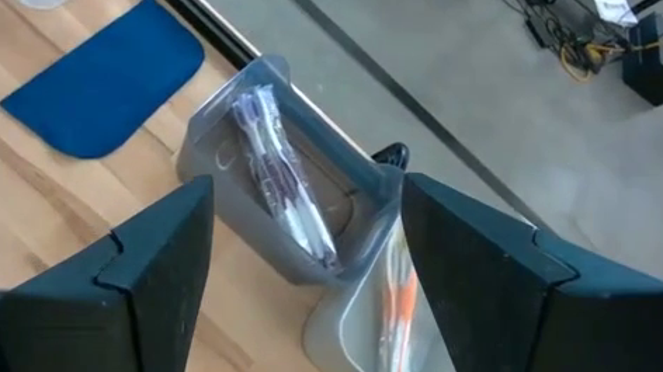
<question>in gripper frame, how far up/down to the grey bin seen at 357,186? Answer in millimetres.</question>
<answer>Move the gripper 188 mm down.</answer>
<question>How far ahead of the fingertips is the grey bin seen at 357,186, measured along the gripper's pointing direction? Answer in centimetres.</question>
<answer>It's 34.6 cm.</answer>
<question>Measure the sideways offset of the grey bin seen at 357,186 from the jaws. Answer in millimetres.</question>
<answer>It's 78 mm right.</answer>
